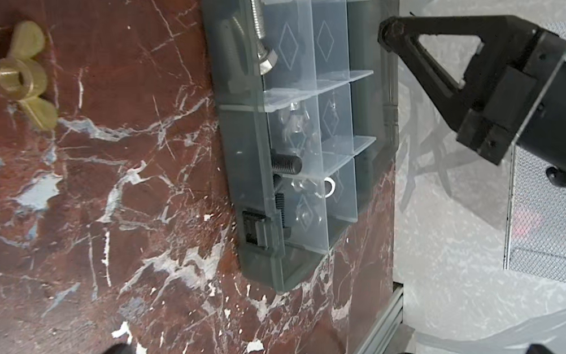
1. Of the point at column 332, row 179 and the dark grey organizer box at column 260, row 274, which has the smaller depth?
the dark grey organizer box at column 260, row 274
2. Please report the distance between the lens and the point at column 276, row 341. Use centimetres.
41.2 cm
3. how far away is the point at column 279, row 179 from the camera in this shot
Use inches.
13.9 in
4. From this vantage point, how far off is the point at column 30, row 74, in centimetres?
18.8 cm
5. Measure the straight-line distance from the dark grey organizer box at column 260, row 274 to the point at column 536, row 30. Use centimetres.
25.8 cm
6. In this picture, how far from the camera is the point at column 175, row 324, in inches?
11.8 in
